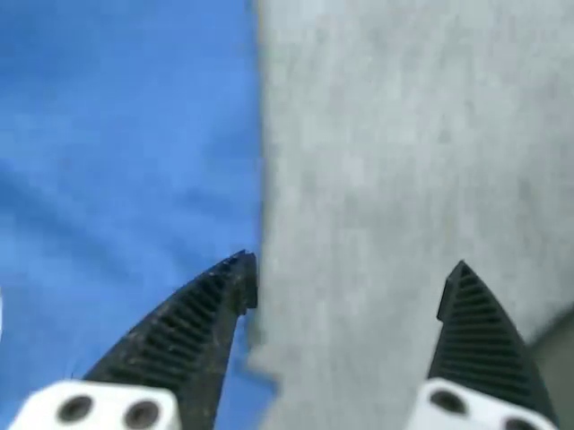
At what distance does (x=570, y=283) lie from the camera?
0.18 meters

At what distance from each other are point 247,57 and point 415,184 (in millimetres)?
83

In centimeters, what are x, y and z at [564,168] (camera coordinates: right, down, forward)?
(11.3, -1.7, 16.4)

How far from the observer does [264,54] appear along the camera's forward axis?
0.491 feet

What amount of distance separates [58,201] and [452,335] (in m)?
0.16

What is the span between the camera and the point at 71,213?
0.17 m

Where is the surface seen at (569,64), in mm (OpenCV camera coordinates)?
(106, -54, 149)

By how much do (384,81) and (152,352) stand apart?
12.1 cm

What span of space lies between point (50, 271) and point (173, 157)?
0.266ft

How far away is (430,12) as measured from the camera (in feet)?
0.47

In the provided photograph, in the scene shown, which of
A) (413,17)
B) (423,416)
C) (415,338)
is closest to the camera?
(423,416)

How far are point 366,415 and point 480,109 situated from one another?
16.0 centimetres

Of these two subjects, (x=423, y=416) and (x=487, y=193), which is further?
(x=487, y=193)

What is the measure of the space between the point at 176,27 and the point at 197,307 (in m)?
0.10

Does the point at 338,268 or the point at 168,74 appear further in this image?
the point at 338,268

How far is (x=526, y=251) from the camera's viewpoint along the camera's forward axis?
6.97 inches

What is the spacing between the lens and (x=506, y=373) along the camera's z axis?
8.2 centimetres

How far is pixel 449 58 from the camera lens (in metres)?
0.15

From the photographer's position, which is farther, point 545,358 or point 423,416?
point 545,358

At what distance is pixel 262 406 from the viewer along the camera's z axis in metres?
0.21

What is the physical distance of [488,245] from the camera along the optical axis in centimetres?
17.6

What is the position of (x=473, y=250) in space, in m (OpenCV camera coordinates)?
(0.083, 0.018, 0.177)

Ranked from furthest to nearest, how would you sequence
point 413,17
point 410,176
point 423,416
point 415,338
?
point 415,338, point 410,176, point 413,17, point 423,416
